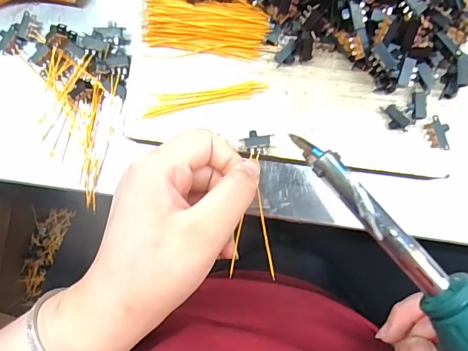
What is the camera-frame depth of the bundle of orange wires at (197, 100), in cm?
25.4
